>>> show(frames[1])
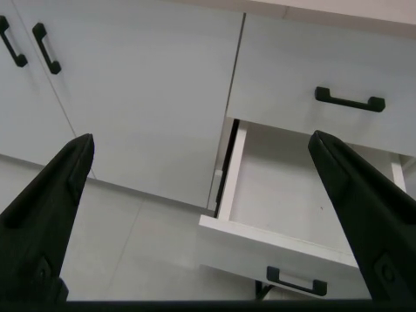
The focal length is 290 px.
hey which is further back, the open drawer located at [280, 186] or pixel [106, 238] pixel [106, 238]
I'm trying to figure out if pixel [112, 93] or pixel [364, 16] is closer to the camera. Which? pixel [364, 16]
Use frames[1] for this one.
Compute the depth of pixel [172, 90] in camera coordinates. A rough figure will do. 521 millimetres
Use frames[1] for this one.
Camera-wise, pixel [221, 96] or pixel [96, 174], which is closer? pixel [221, 96]
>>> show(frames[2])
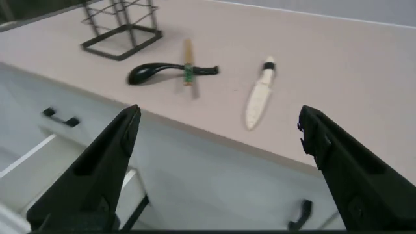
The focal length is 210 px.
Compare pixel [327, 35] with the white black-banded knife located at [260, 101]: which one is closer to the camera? the white black-banded knife located at [260, 101]
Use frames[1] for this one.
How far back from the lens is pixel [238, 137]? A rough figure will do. 573 millimetres
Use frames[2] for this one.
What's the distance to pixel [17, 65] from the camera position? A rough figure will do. 408 millimetres
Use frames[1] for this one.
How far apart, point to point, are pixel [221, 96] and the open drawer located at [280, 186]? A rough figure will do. 282 millimetres
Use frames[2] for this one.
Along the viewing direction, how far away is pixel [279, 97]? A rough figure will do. 347 millimetres
